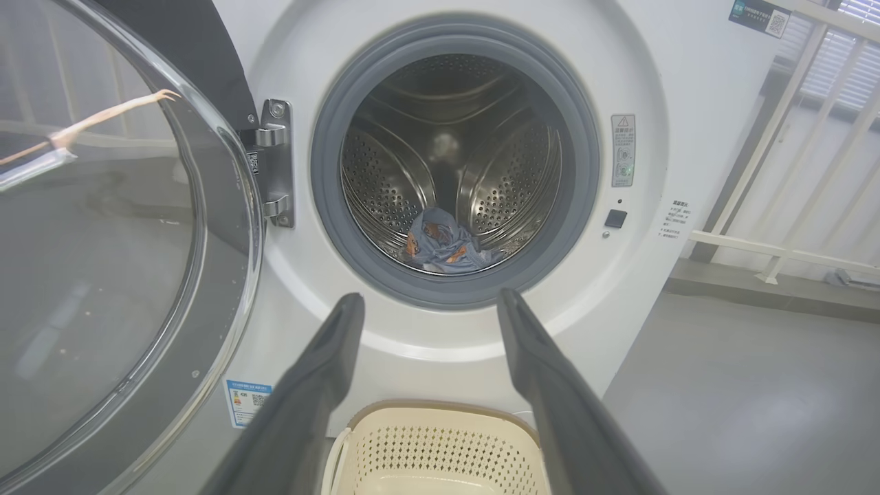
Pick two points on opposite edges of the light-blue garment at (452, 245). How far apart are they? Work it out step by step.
Real size ≈ 8.2 cm
Opposite edges: (436, 268), (465, 229)
Size in the image = √((465 - 436)² + (268 - 229)²) = 49 px
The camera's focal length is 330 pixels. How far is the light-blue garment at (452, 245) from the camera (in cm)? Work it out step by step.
Distance from the camera = focal length × real size / size in the image = 330 × 8.2 / 49 = 55.2 cm
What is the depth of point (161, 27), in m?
0.192
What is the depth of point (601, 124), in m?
0.348
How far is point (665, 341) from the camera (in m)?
0.955
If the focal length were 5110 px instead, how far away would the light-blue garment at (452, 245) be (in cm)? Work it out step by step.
Distance from the camera = focal length × real size / size in the image = 5110 × 8.2 / 49 = 855.1 cm
